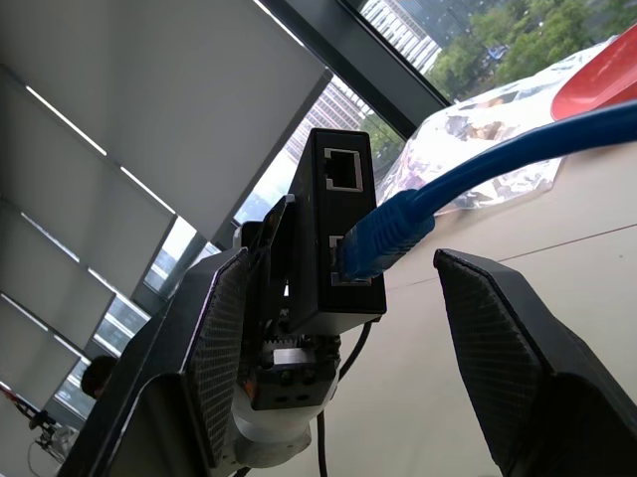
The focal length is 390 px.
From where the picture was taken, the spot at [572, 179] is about 14.5 inches away.
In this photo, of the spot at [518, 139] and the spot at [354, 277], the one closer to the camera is the spot at [518, 139].
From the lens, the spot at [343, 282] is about 4.4 inches away.
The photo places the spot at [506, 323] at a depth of 2.7 inches.
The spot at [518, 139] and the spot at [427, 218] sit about 0.8 inches from each other.
